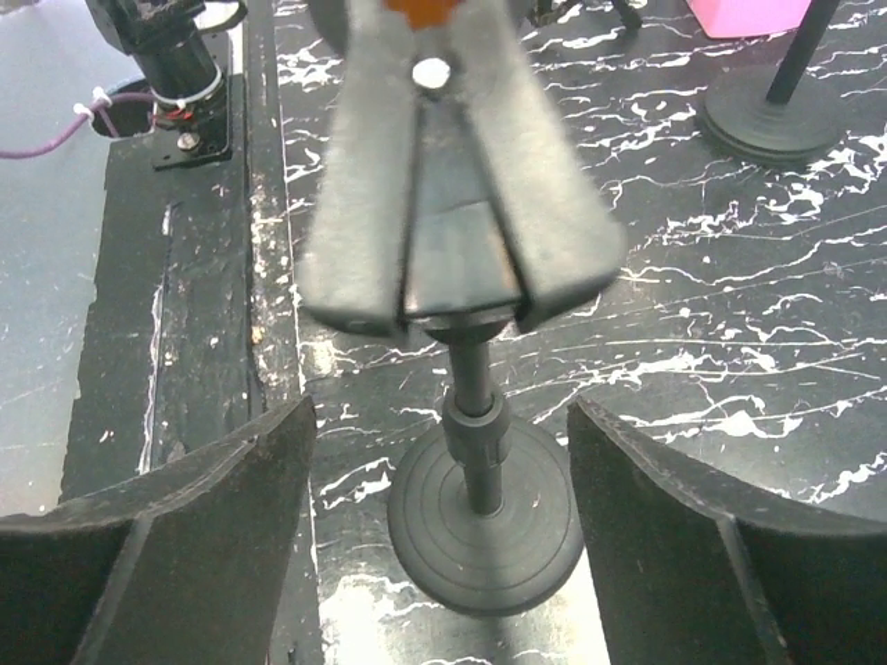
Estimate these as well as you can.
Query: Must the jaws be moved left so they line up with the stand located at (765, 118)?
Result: no
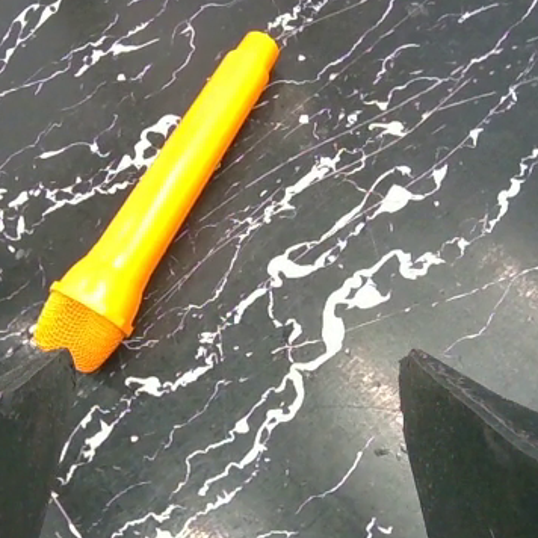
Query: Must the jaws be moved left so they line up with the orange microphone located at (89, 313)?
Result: yes
